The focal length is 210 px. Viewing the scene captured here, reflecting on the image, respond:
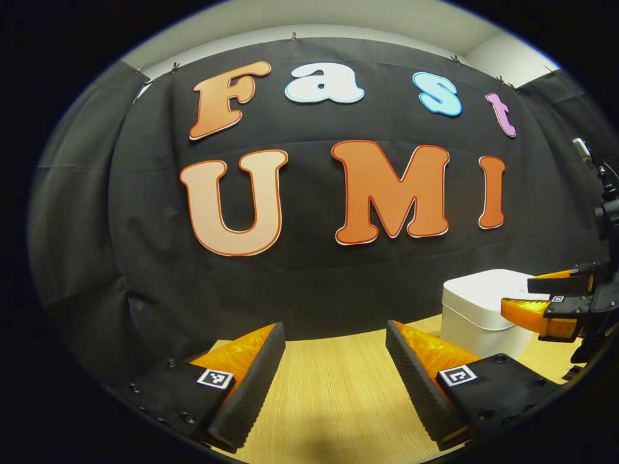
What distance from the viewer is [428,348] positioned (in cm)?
8.2

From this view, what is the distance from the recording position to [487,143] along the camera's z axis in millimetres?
408

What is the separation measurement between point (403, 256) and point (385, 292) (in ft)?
0.424

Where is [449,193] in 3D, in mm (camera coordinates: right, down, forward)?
(395, -130, 481)

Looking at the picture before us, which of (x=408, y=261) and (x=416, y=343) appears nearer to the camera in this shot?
(x=416, y=343)

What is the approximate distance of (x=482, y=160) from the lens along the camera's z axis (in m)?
0.433

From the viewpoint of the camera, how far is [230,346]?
0.098 m

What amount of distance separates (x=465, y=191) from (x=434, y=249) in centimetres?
21.9

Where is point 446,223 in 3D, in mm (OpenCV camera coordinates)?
(387, -28, 495)

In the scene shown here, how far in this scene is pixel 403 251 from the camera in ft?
1.708

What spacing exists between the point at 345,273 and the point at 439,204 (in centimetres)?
34.5

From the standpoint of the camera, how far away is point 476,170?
0.446 meters

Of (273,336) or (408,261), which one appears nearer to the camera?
(273,336)

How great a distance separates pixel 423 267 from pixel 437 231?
0.420 ft

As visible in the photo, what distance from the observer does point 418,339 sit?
0.309 ft

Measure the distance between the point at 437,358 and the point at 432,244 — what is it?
20.81 inches

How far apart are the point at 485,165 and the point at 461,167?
99 millimetres

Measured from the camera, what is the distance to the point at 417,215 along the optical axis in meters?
0.504

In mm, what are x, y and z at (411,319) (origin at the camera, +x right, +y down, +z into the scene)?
(318, 321, 545)

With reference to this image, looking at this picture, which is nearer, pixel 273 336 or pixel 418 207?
pixel 273 336

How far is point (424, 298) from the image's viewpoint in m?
0.531
